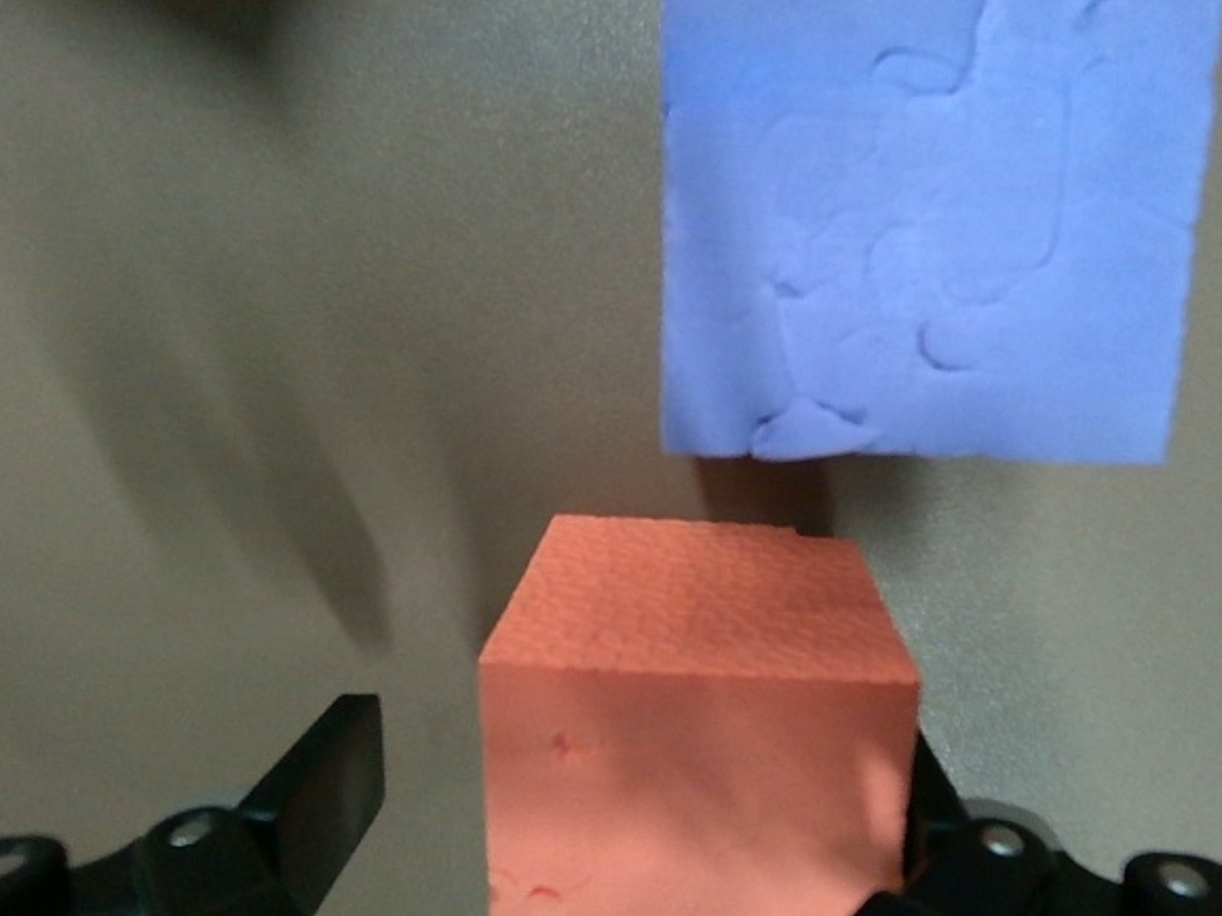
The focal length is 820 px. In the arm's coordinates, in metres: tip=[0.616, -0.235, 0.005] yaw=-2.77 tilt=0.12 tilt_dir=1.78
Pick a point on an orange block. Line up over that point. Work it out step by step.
Orange block: at (699, 722)
Going straight down, the gripper lands at: (628, 717)
Error right in the picture ≈ 0.014 m
Error up in the picture ≈ 0.034 m
Picture right, in the arm's axes = (cos(yaw), sin(yaw)) = (cos(-2.77), sin(-2.77)) = (-0.932, -0.363)
Picture up, in the arm's axes = (-sin(yaw), cos(yaw)) = (0.363, -0.932)
Move = error right × picture right + error up × picture up = 0.014 × (-0.932, -0.363) + 0.034 × (0.363, -0.932) = (-0.001, -0.037) m
Goal = tip + move = (0.616, -0.235) + (-0.001, -0.037) = (0.615, -0.272) m
Length of the move = √((-0.001)² + (-0.037)²) = 0.037 m
Lined up before moving (within 0.02 m)? 0.037 ≥ 0.02, so no
